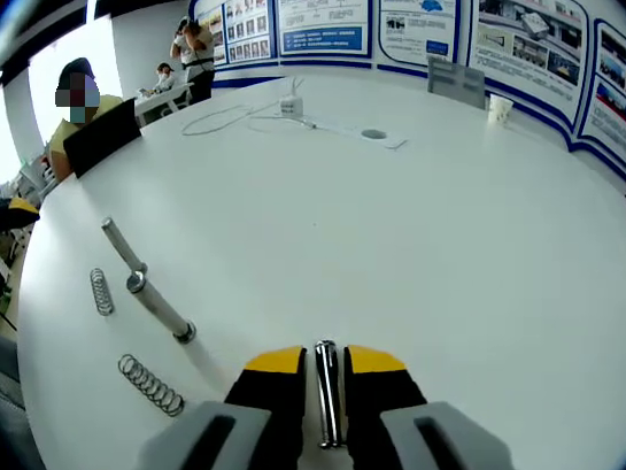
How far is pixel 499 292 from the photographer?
0.451 ft

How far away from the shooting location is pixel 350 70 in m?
1.901

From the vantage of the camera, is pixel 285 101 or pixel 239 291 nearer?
pixel 239 291

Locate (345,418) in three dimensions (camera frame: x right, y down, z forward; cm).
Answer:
(1.4, 8.7, 8.9)

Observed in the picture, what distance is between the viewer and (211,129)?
422mm

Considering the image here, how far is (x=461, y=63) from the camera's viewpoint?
122.2cm

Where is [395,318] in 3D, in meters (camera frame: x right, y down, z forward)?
(0.050, 0.052, 0.135)

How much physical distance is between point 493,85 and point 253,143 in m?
1.902

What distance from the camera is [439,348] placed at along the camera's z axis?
0.384 feet

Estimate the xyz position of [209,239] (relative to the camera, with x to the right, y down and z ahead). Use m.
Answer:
(-0.089, 0.004, 0.194)

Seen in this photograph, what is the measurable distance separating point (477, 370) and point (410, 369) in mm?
44

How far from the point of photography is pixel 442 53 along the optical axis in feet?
4.143

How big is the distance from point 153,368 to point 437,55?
85.79 inches

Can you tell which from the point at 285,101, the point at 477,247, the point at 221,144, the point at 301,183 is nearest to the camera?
the point at 477,247

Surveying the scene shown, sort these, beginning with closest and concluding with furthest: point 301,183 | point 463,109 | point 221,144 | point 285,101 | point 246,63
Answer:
point 301,183 → point 221,144 → point 285,101 → point 463,109 → point 246,63

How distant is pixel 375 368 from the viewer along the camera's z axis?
0.279 ft

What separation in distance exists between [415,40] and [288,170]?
200.1cm

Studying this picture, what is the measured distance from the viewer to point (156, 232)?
20.5cm

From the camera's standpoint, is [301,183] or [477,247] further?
[301,183]

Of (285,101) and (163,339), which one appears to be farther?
(285,101)

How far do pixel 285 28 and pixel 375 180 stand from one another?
9.323ft

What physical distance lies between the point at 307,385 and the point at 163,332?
10.3 cm

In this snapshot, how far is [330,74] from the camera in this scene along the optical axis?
206.2 cm
